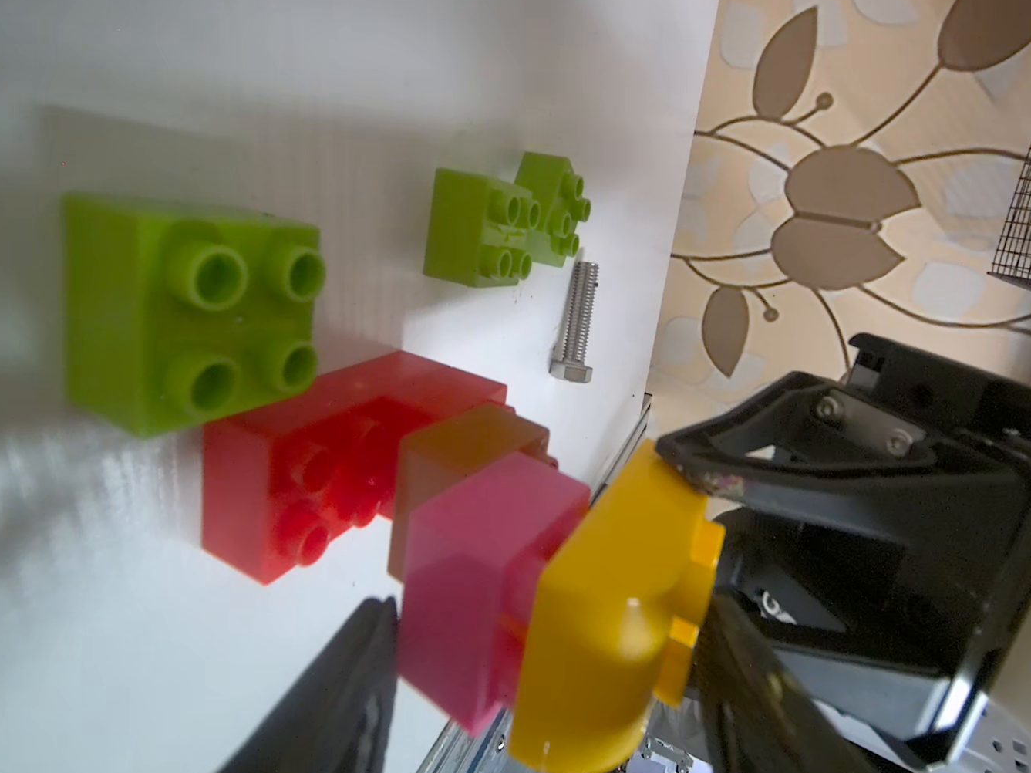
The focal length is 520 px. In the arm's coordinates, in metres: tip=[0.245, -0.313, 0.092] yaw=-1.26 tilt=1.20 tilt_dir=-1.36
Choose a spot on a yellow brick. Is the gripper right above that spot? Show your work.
Yellow brick: pixel (612, 609)
Where the gripper would land: (325, 534)
Gap right in the picture ≈ -0.005 m (measured in the arm's xy plane; from this camera angle, the point appears right of the landing spot)
Gap up in the picture ≈ 0.020 m (measured in the arm's xy plane; from this camera angle, the point appears below the landing spot)
Picture right, in the arm's axes = (cos(yaw), sin(yaw)) = (cos(-1.26), sin(-1.26)) = (0.306, -0.952)
Picture up, in the arm's axes = (-sin(yaw), cos(yaw)) = (0.952, 0.306)
Move = gap right · picture right + gap up · picture up = -0.005 · (0.306, -0.952) + 0.020 · (0.952, 0.306) = (0.018, 0.011) m
Target = tip + move = (0.245, -0.313) + (0.018, 0.011) = (0.263, -0.302) m
Length of the move = √(0.018² + 0.011²) = 0.021 m
Lined up (within 0.02 m)? 0.021 ≥ 0.02, so no
